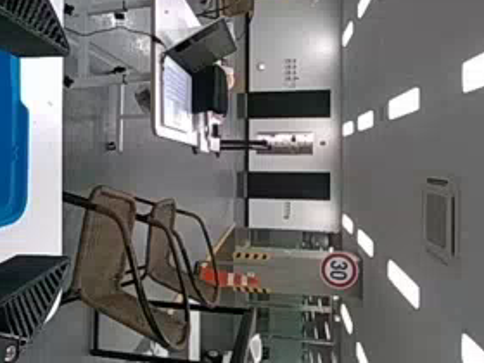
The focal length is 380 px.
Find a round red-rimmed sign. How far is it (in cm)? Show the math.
Position in the image: (339, 267)
Endpoints: (322, 271), (358, 271)
Span in pixels = 358 - 322 = 36 px
Actual span ≈ 44.0 cm
Depth = focal length × actual span / span in pixels = 380 × 44.0 / 36 = 464.4 cm
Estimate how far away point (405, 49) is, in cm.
499.1
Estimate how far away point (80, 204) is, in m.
1.277
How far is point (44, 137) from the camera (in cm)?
54.9
